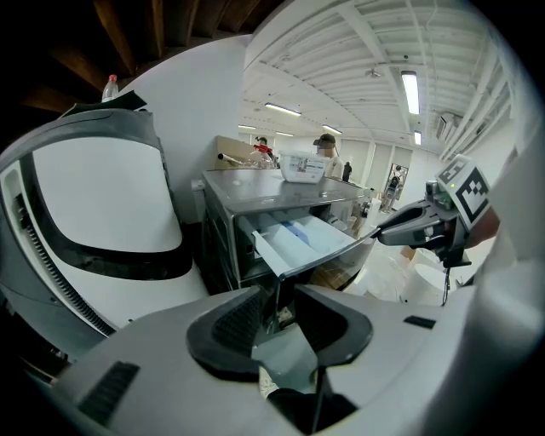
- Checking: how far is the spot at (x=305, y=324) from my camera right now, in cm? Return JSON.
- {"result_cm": 8.8}
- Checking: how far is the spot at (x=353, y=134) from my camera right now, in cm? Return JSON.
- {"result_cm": 437.7}
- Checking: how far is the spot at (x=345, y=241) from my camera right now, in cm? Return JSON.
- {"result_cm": 20.9}
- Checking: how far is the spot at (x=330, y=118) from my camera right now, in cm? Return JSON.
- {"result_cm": 357.8}
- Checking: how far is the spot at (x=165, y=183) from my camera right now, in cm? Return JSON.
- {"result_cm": 32.6}
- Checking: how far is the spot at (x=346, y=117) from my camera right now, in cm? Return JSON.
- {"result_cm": 320.1}
